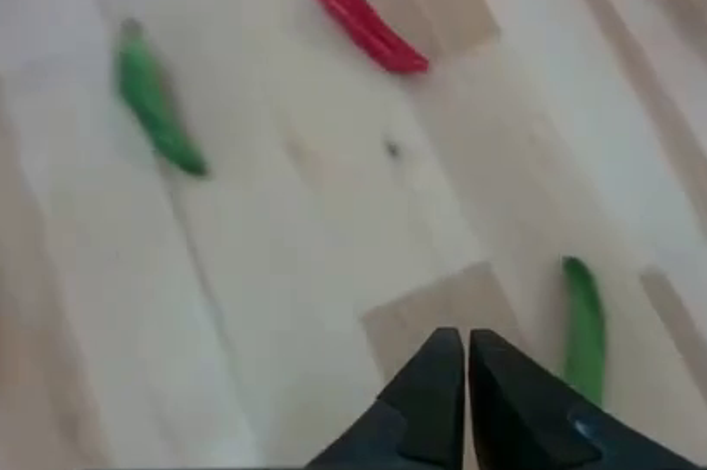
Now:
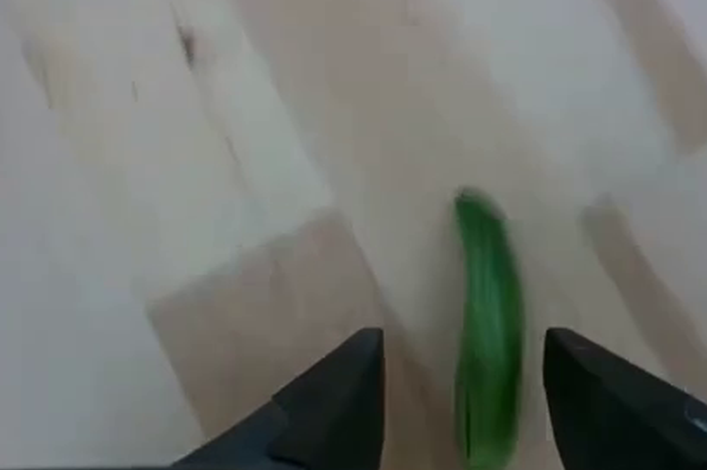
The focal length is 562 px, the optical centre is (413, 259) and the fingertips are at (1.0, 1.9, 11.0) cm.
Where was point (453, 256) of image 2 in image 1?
[561, 296]
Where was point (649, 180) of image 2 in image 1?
[687, 256]
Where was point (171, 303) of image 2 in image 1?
[376, 313]
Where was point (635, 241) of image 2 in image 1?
[677, 293]
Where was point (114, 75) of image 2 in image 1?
[344, 167]
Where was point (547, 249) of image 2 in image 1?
[619, 296]
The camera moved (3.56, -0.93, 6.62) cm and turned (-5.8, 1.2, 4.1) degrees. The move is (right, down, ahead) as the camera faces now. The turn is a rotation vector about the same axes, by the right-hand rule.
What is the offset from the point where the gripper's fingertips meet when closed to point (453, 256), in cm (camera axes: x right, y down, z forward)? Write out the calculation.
In image 1: (561, 296)
Lens distortion: small
With the camera's turn undone = (561, 296) rotated by (5.8, -1.2, -4.1) degrees = (549, 229)
Disparity in x = 549 - 453 = 96 px
Pixels from centre = 549 - 413 = 136 px
Depth = (focal length * move right - pixels from centre * move ahead) / disparity = (562 * 3.56 - 136 * 6.62) / 96 = (2000.72 - 900.32) / 96 = 1100.4 / 96 = 11.5 cm
Right of the camera = (x - centre x) * depth / focal length = (453 - 413) * 11.5 / 562 = 0.8 cm
Down from the camera = (y - centre y) * depth / focal length = (256 - 259) * 11.5 / 562 = -0.1 cm
Offset = (right, down, depth) - fingertips = (0.8, -0.1, 11.5) - (1.0, 1.9, 11.0) = (-0.2, -2.0, 0.5) cm
Is that point where the fingertips would close? maybe
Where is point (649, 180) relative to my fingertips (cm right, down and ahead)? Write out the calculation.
In image 1: (687, 256)
Lens distortion: small
With the camera's turn undone = (687, 256) rotated by (5.8, -1.2, -4.1) degrees = (672, 180)
Disparity in x = 672 - 649 = 23 px
Pixels from centre = 672 - 413 = 259 px
Depth = (focal length * move right - pixels from centre * move ahead) / disparity = (562 * 3.56 - 259 * 6.62) / 23 = (2000.72 - 1714.58) / 23 = 286.14 / 23 = 12.4 cm
Right of the camera = (x - centre x) * depth / focal length = (649 - 413) * 12.4 / 562 = 5.2 cm
Down from the camera = (y - centre y) * depth / focal length = (180 - 259) * 12.4 / 562 = -1.7 cm
Offset = (right, down, depth) - fingertips = (5.2, -1.7, 12.4) - (1.0, 1.9, 11.0) = (4.2, -3.6, 1.4) cm
Is that point where the fingertips would close? no
